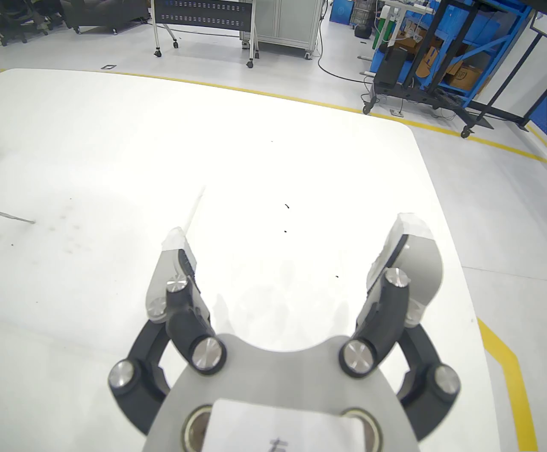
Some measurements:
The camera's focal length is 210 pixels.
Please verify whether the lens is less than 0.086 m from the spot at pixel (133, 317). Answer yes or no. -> no
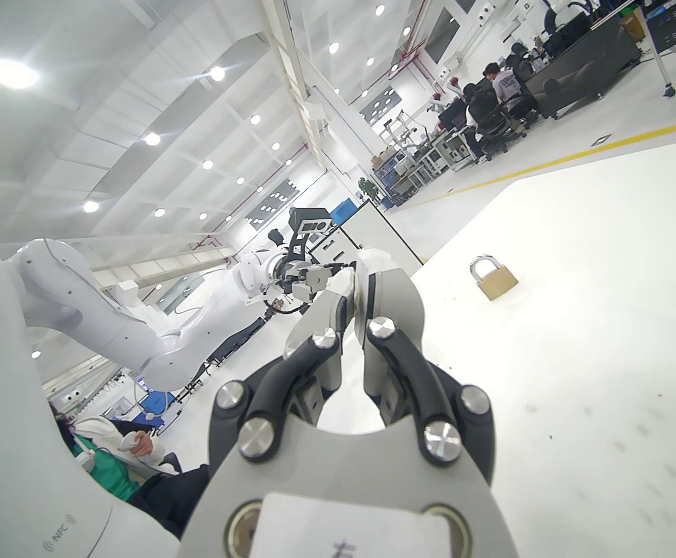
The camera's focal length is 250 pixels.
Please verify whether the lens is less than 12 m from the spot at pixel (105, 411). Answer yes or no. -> yes
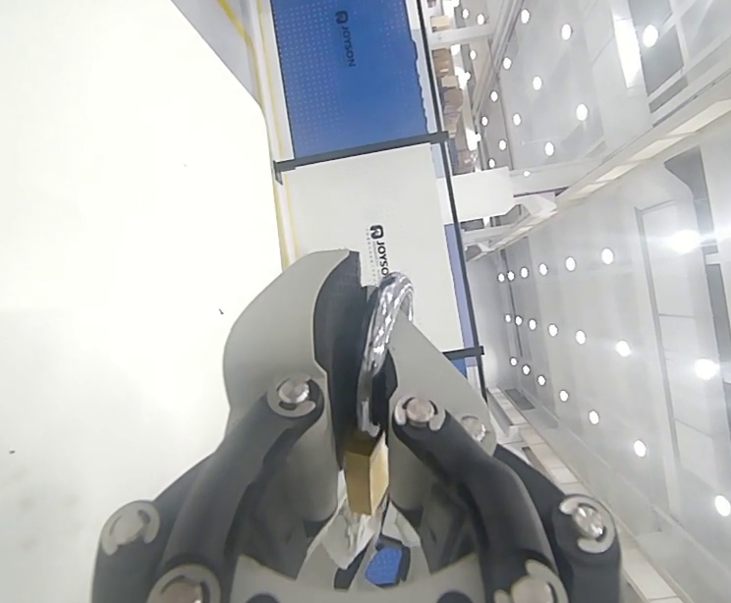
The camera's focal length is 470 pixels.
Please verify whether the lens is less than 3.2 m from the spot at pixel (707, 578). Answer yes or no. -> no
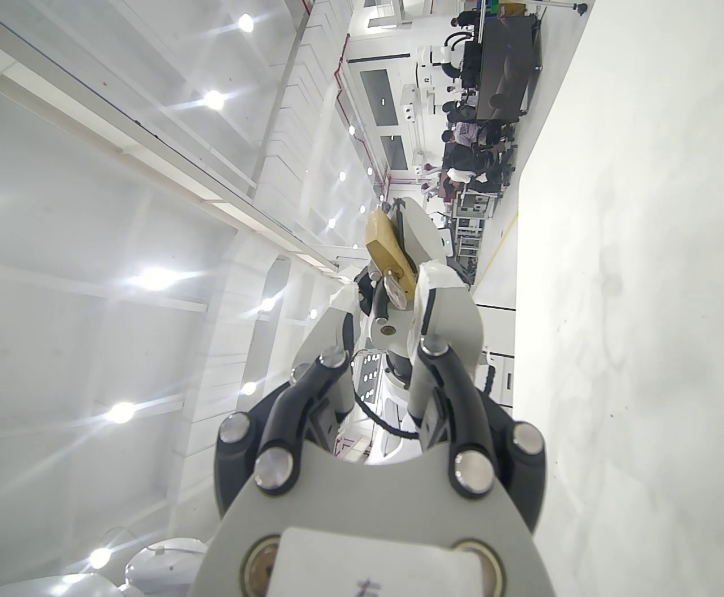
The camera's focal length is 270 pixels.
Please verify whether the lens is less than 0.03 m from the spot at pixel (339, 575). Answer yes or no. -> no
